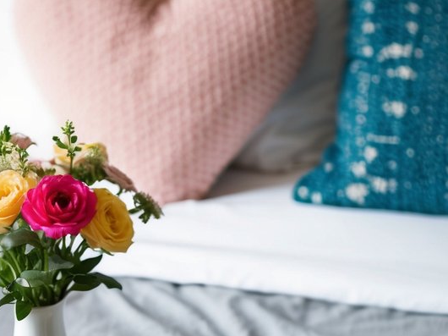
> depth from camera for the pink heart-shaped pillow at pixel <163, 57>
Around 83.0in
